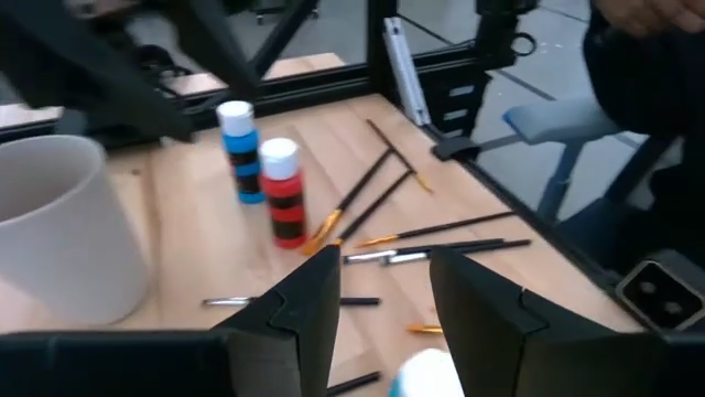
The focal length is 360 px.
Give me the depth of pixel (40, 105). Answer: roughly 15.4 cm
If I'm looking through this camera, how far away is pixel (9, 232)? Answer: roughly 17.4 cm
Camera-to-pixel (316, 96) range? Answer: roughly 51.3 cm
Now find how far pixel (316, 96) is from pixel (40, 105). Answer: roughly 38.4 cm
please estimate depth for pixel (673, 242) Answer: roughly 53.2 cm
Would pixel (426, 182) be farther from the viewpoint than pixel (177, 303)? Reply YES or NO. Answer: YES
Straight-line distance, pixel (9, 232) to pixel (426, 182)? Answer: roughly 33.3 cm
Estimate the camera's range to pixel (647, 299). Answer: roughly 26.0 cm
